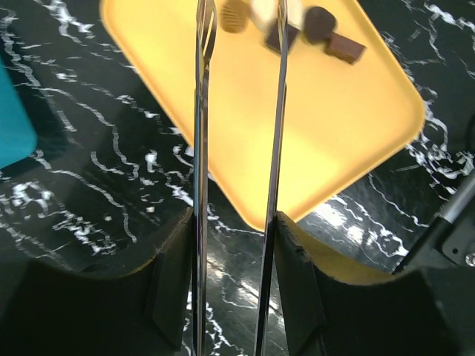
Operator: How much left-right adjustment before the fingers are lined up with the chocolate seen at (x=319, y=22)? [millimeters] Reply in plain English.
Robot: That's 80 mm right.
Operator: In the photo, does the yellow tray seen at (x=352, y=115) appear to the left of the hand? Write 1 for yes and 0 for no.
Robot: 0
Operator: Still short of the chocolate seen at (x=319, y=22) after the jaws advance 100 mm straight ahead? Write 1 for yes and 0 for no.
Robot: 1
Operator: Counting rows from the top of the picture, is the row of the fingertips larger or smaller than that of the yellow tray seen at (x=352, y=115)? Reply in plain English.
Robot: The row number is larger for the fingertips.
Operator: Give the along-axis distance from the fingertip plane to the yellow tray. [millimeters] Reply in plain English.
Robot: Close to 169 mm.
